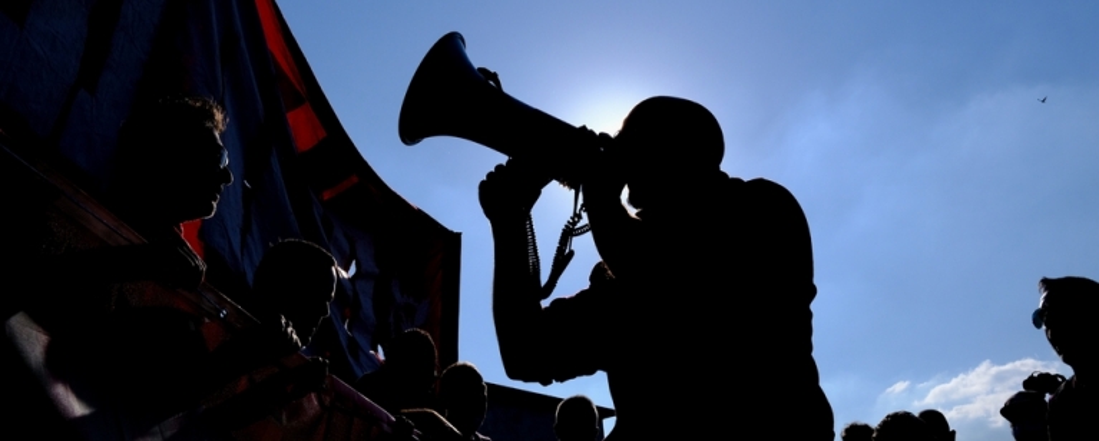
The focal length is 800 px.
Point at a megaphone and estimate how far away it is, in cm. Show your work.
Location: (489, 115)
Edge pixels: (413, 79), (591, 159)
Span in the image = sqrt((591 - 413)**2 + (159 - 79)**2) = 195 px
Physical span ~ 35.3 cm
Depth = focal length * physical span / span in the image = 800 * 35.3 / 195 = 144.8 cm
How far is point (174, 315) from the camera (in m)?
0.893
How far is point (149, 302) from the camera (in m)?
0.863
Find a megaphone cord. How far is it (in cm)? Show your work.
Location: (565, 245)
Edge pixels: (543, 299), (579, 189)
Span in the image = sqrt((579 - 543)**2 + (299 - 189)**2) = 116 px
Physical span ~ 18.6 cm
Depth = focal length * physical span / span in the image = 800 * 18.6 / 116 = 128.3 cm
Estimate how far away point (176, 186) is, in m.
1.466
